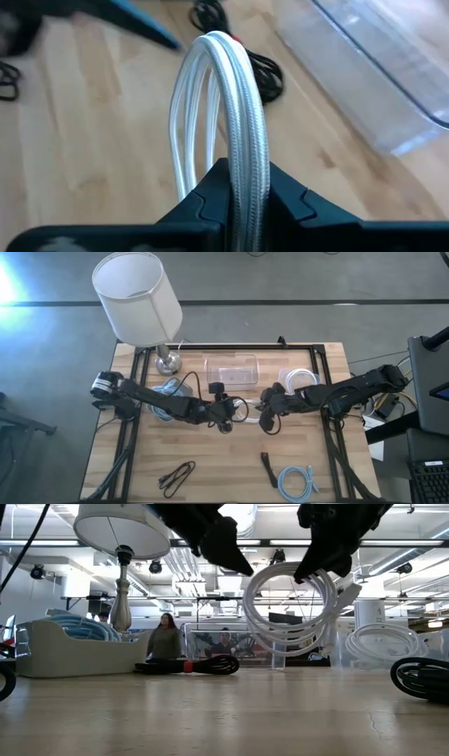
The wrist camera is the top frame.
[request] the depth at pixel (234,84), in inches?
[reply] 3.5 inches from the camera.
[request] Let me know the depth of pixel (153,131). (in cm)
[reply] Approximately 29.4 centimeters.
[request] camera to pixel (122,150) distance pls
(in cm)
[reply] It's roughly 28.9 centimeters from the lens.
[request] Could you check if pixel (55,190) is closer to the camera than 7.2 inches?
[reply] No
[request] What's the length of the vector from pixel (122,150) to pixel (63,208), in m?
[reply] Around 0.083 meters, point to point.
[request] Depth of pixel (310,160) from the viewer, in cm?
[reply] 26.0 centimeters, roughly.
